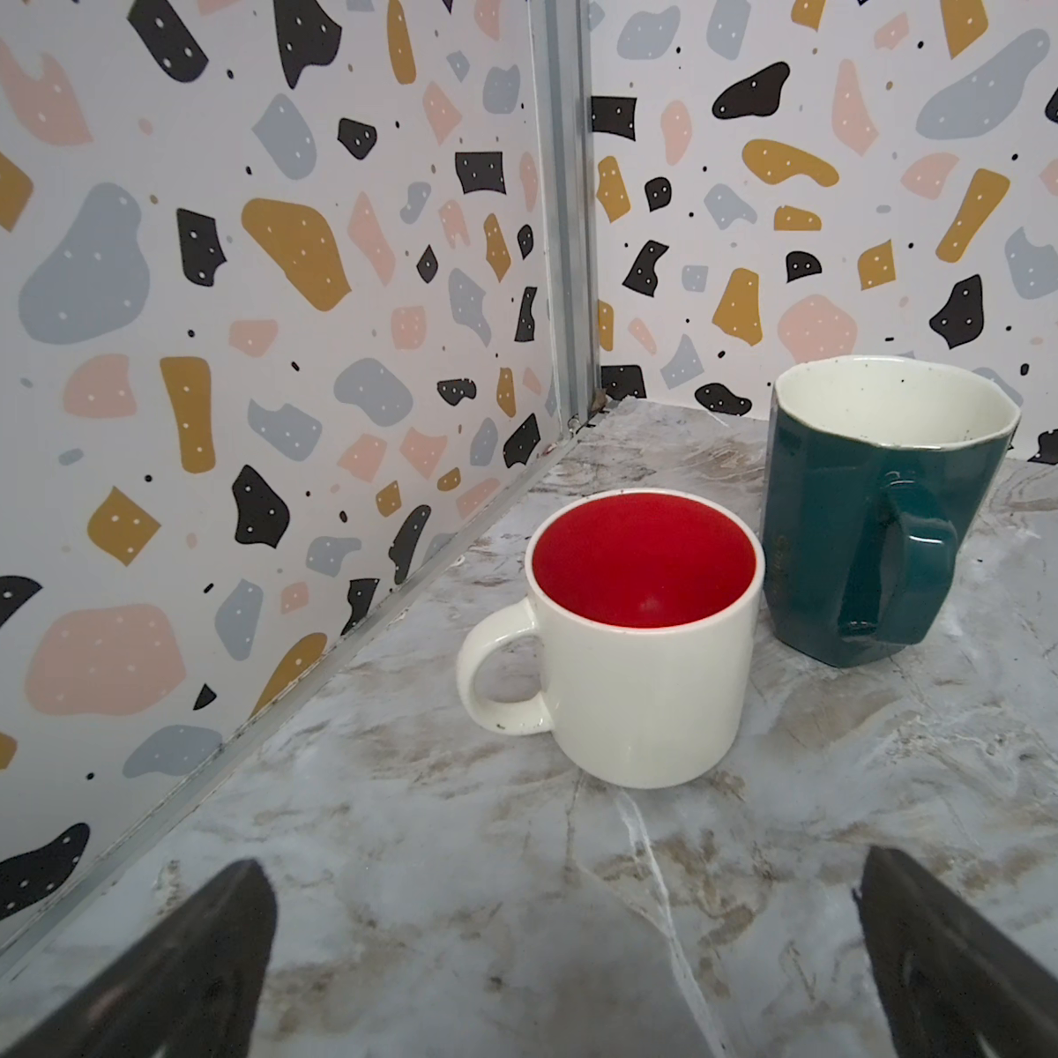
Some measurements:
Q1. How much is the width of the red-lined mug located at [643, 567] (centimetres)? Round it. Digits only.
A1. 8

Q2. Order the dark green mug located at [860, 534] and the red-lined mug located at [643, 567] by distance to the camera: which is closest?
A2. dark green mug

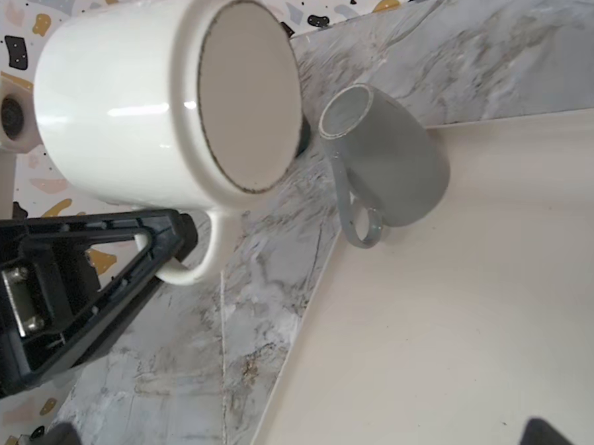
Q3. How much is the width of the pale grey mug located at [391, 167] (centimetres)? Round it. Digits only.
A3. 9

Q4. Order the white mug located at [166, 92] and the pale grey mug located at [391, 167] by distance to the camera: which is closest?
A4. white mug

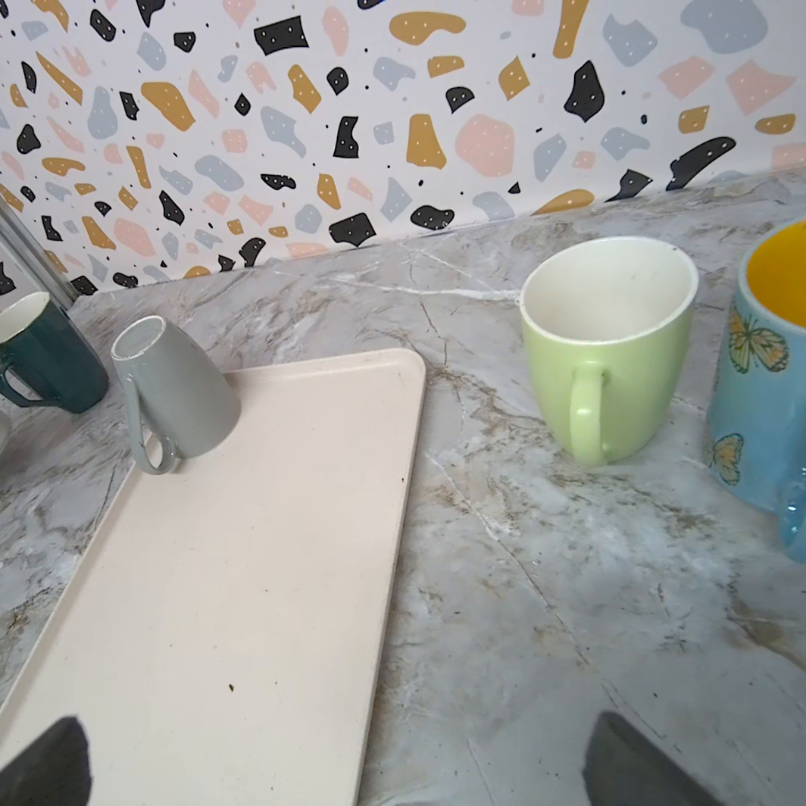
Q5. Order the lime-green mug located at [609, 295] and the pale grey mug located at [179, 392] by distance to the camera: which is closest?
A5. lime-green mug

